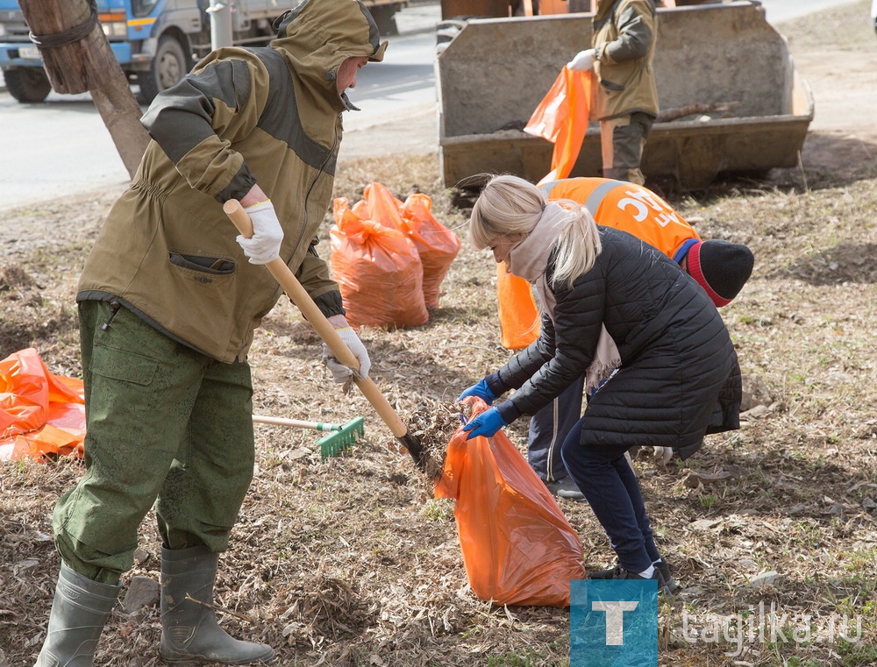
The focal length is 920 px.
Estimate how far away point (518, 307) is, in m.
3.63
